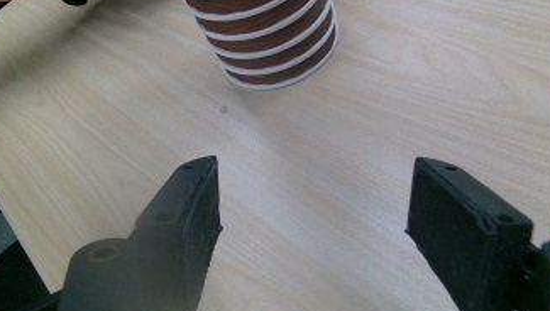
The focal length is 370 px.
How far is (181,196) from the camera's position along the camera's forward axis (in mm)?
81

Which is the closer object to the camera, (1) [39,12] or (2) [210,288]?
(2) [210,288]

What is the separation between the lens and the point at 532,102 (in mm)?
186

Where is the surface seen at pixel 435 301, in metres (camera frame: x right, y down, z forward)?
(0.068, 0.062, 0.152)

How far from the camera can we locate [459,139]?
7.37 inches

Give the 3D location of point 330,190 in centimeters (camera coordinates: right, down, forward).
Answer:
(3.0, 1.8, 19.4)

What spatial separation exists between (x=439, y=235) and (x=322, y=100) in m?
0.15

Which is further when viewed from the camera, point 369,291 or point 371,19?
point 371,19

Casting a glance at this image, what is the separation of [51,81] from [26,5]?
18.7 cm

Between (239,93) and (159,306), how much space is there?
195 mm

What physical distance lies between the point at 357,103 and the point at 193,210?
6.34 inches

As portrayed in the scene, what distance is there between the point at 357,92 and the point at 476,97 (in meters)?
0.07

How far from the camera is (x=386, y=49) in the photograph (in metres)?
0.23

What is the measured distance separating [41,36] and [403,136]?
0.39 m

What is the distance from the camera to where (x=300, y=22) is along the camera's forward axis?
0.21m

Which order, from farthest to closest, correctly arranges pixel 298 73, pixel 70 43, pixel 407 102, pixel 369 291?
1. pixel 70 43
2. pixel 298 73
3. pixel 407 102
4. pixel 369 291

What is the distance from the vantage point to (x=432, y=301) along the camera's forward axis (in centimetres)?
15.2

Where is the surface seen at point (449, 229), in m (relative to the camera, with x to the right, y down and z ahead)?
(0.042, 0.018, 0.087)

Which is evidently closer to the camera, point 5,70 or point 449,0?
point 449,0

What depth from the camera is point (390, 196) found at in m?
0.18

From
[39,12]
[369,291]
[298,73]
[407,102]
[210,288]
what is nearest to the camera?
[369,291]

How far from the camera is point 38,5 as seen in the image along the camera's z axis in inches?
17.32

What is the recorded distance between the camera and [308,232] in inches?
7.30
